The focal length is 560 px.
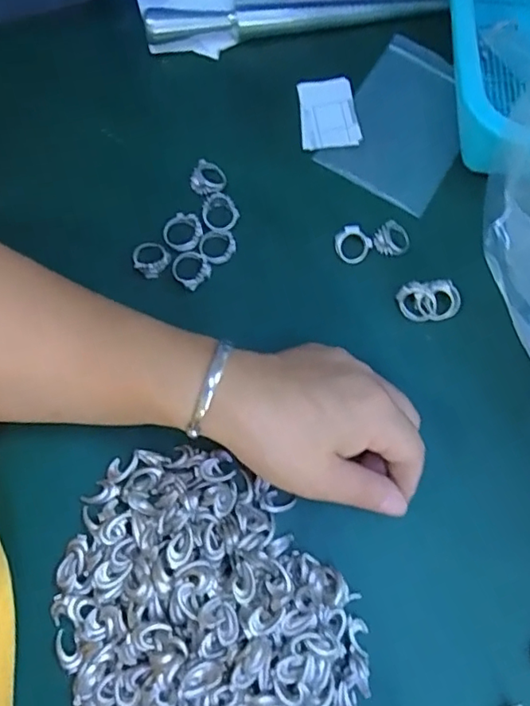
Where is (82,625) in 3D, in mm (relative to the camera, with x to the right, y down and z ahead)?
(-91, 135, 278)

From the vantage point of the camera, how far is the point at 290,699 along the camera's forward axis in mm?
255

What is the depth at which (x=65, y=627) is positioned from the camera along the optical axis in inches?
11.06

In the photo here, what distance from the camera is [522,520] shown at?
1.047 feet

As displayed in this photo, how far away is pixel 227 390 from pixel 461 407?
0.164 meters

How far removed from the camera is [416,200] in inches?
14.37

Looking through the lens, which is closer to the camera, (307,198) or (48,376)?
(48,376)

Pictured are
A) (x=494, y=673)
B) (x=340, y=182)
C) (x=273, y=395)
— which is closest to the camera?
(x=273, y=395)

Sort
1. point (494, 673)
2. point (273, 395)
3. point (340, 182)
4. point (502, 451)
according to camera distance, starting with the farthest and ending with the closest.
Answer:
point (340, 182), point (502, 451), point (494, 673), point (273, 395)

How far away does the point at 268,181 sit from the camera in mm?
362

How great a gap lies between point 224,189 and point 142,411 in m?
0.160

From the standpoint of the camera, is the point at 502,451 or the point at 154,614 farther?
the point at 502,451

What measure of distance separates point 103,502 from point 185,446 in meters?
0.052

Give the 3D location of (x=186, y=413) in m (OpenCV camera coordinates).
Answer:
(-0.037, 0.029, 0.264)

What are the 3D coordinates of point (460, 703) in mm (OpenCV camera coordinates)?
(101, 180, 289)

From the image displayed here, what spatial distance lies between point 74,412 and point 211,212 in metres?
0.152

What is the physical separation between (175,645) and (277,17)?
1.274ft

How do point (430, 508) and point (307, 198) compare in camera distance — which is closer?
point (430, 508)

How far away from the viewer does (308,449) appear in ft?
0.852

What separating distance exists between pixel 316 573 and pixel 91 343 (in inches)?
6.36

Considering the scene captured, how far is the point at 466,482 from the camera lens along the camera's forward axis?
1.086 feet

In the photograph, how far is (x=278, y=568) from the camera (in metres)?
0.283

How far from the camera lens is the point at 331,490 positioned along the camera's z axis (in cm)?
26.9
